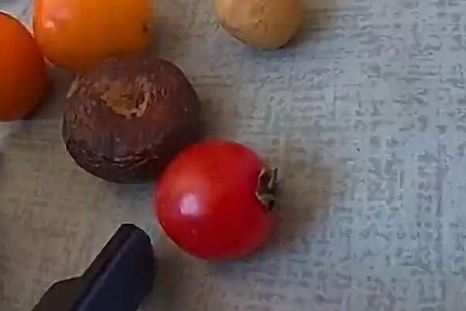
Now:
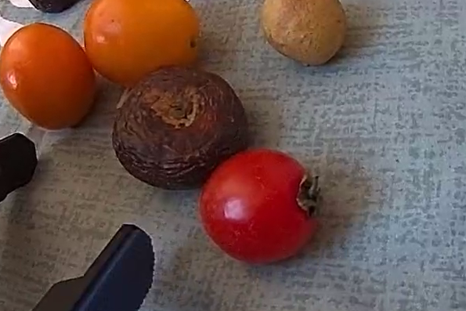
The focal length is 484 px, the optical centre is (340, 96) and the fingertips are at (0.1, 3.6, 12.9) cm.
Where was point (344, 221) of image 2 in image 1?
[305, 214]
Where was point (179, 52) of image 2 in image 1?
[131, 38]
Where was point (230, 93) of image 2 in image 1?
[183, 81]
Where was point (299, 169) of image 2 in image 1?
[257, 161]
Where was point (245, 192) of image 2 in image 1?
[202, 187]
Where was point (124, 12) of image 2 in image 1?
out of view
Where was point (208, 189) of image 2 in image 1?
[163, 183]
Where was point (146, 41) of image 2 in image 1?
[96, 27]
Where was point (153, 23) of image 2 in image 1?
[104, 7]
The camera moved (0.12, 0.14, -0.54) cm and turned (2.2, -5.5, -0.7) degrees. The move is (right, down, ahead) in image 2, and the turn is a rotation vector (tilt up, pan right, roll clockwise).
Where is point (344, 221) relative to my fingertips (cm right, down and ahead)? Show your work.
In image 1: (305, 214)
Lens distortion: small
Without the rotation = (305, 214) rotated by (-2.2, 5.5, 0.7) degrees = (350, 233)
Shift in y = 233 - 221 = 12 px
Pixels from centre = 233 - 96 = 137 px
Depth = (focal length × move down - pixels from centre × move ahead) / shift = (484 × 0.14 - 137 × (-0.54)) / 12 = (67.76 - (-73.98)) / 12 = 141.74 / 12 = 11.8 cm
Right of the camera = (x - centre x) × depth / focal length = (344 - 340) × 11.8 / 484 = 0.1 cm
Down from the camera = (y - centre y) × depth / focal length = (221 - 96) × 11.8 / 484 = 3.0 cm
From the fingertips = (right, down, depth) - fingertips = (0.1, 3.0, 11.8) - (0.1, 3.6, 12.9) = (0.0, -0.6, -1.1) cm
If I closed now, would that point be between the fingertips? yes
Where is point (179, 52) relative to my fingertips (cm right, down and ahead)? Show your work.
In image 1: (131, 38)
Lens distortion: too large to triangulate
Depth ≈ 15.0 cm
Right of the camera ≈ -5.2 cm
Down from the camera ≈ -1.4 cm
From the fingertips = (right, down, depth) - fingertips = (-5.2, -1.4, 15.0) - (0.1, 3.6, 12.9) = (-5.3, -5.0, 2.1) cm
If I closed now, would that point be between the fingertips? no
